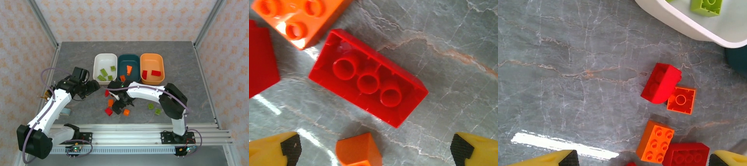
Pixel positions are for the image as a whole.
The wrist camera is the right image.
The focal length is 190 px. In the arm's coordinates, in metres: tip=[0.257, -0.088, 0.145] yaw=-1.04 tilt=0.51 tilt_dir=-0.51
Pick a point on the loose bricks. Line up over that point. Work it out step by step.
Loose bricks: at (655, 140)
Where the gripper would land: (591, 98)
Gap right in the image ≈ 0.070 m
Gap up in the image ≈ -0.058 m
Image right, in the arm's axes = (cos(yaw), sin(yaw)) = (cos(-1.04), sin(-1.04)) = (0.506, -0.862)
Image up, in the arm's axes = (-sin(yaw), cos(yaw)) = (0.862, 0.506)
Move = gap right × image right + gap up × image up = 0.070 × (0.506, -0.862) + (-0.058) × (0.862, 0.506) = (-0.015, -0.090) m
Target = tip + move = (0.257, -0.088) + (-0.015, -0.090) = (0.242, -0.178) m
Length of the move = √((-0.015)² + (-0.090)²) = 0.091 m
Lined up already (within 0.02 m)? 0.091 ≥ 0.02, so no
